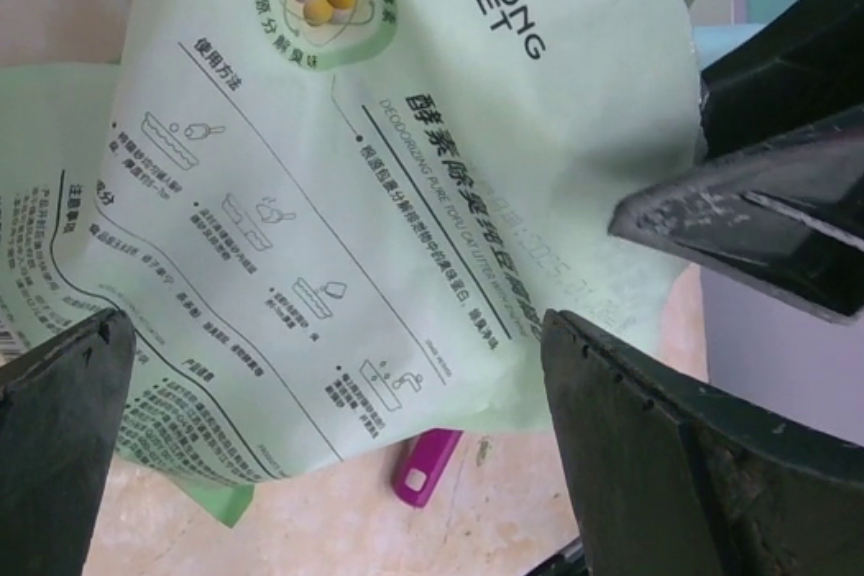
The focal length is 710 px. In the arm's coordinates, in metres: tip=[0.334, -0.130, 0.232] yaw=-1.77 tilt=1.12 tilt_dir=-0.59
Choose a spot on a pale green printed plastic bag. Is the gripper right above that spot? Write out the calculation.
Pale green printed plastic bag: at (408, 89)
Going straight down, the gripper lands at: (33, 321)
Offset right in the image ≈ 0.057 m
Offset up in the image ≈ 0.073 m
Image right, in the arm's axes = (cos(yaw), sin(yaw)) = (cos(-1.77), sin(-1.77)) = (-0.198, -0.980)
Image up, in the arm's axes = (-sin(yaw), cos(yaw)) = (0.980, -0.198)
Move = offset right · image right + offset up · image up = 0.057 · (-0.198, -0.980) + 0.073 · (0.980, -0.198) = (0.060, -0.070) m
Goal = tip + move = (0.334, -0.130) + (0.060, -0.070) = (0.394, -0.200) m
Length of the move = √(0.060² + (-0.070)²) = 0.092 m
Lined up (within 0.02 m)? 0.092 ≥ 0.02, so no
